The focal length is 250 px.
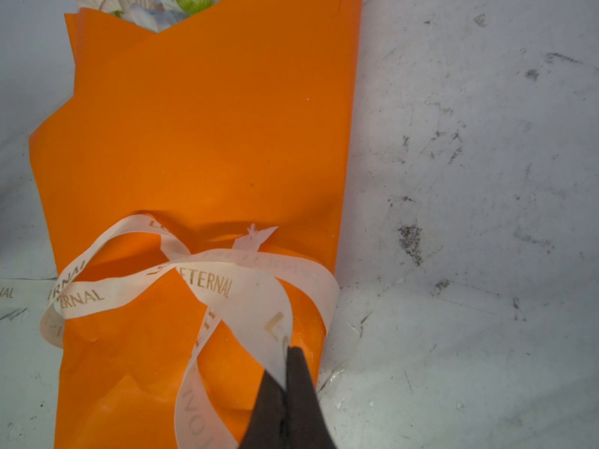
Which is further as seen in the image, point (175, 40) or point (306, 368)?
point (175, 40)

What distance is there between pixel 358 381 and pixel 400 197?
12.5 centimetres

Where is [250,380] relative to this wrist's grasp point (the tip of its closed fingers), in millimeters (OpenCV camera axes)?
(-24, 43, 62)

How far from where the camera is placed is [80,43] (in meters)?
0.183

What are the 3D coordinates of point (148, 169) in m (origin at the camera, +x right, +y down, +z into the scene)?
(-0.116, -0.039, 0.186)

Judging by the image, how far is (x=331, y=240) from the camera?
16.6cm

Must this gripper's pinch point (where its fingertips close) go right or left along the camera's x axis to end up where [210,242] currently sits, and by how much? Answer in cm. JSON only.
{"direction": "left", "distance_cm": 5.7}

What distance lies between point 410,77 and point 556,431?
0.233 metres

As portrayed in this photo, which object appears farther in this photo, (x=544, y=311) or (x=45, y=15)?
(x=45, y=15)

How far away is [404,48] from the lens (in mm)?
208

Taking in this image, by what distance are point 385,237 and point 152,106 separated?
0.643 feet

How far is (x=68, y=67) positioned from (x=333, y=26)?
0.314 meters

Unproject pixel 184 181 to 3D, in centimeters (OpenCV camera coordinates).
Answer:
(-8.7, -3.0, 18.4)

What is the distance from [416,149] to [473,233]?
0.221ft

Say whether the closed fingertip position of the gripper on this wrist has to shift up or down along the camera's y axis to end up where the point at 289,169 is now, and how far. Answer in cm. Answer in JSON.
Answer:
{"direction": "up", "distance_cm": 8.4}

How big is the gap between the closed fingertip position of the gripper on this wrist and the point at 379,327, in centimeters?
10.7

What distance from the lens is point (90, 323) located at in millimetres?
176

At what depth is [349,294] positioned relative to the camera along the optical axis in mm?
187

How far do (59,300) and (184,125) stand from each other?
0.150 metres

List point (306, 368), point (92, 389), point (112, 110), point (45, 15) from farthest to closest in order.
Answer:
point (45, 15)
point (112, 110)
point (92, 389)
point (306, 368)

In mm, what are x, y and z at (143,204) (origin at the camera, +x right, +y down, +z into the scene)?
(-121, -15, 187)

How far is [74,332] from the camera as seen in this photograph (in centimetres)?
17.6

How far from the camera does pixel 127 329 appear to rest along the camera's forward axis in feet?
0.565

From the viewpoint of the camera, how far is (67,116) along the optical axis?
189 millimetres

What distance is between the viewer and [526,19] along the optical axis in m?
0.195

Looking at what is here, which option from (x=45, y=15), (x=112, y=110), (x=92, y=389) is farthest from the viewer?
(x=45, y=15)

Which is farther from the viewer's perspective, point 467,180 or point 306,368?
point 467,180
